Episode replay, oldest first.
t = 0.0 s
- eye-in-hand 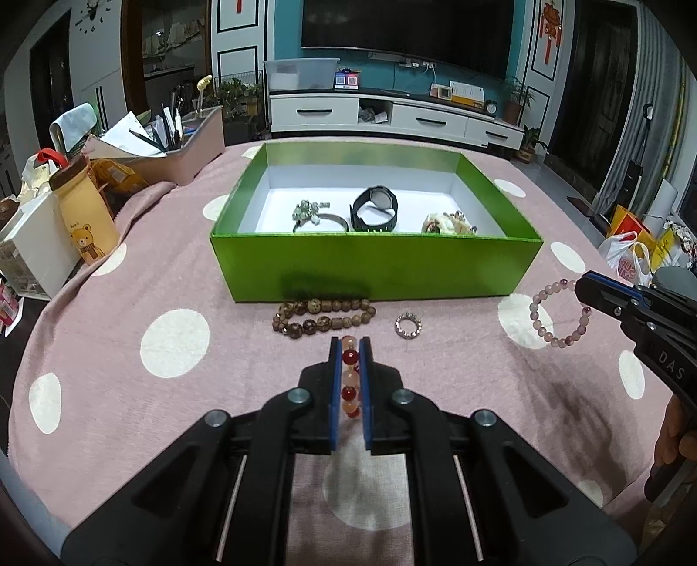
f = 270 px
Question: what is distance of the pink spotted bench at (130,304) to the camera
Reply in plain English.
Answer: The pink spotted bench at (130,304) sits about 20.5 centimetres away.

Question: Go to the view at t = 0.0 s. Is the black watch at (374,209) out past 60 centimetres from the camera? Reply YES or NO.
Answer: NO.

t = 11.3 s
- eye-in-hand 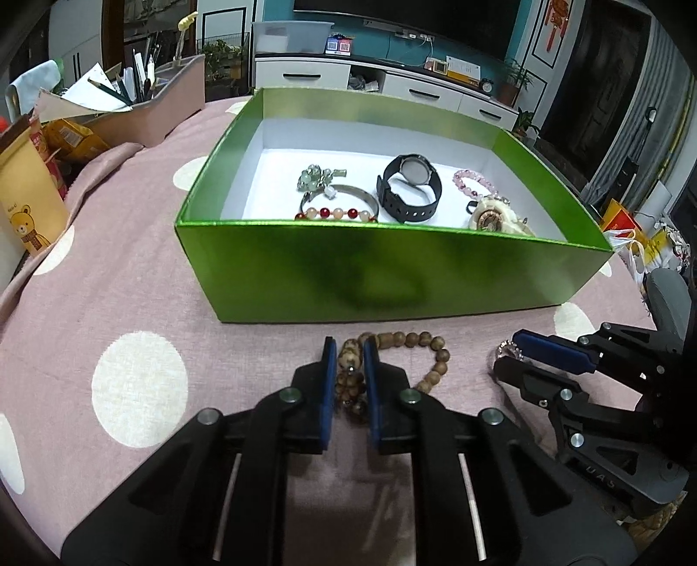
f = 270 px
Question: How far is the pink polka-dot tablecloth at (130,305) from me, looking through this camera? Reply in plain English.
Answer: The depth is 13.0 centimetres.

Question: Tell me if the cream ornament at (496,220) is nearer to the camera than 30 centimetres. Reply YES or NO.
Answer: YES.

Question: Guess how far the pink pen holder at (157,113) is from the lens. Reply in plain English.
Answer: 23.1 centimetres.

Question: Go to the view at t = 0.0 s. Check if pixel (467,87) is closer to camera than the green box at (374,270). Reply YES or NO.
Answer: NO.

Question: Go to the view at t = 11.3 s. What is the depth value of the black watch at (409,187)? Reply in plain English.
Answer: Roughly 24.6 centimetres.

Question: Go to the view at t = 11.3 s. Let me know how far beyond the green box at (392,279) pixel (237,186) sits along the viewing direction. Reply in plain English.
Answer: 4.5 centimetres.

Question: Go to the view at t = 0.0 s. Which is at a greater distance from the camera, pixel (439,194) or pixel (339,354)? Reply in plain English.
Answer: Pixel (439,194) is deeper.

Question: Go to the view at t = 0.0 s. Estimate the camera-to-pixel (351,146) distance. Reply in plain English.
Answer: Somewhere near 32.2 centimetres.

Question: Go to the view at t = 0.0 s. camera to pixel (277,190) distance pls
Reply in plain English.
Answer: 35.6 centimetres.

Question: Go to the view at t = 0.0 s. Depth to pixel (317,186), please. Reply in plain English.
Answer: I'd say 36.1 centimetres.

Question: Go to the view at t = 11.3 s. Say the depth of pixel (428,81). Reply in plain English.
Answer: Roughly 142.2 centimetres.

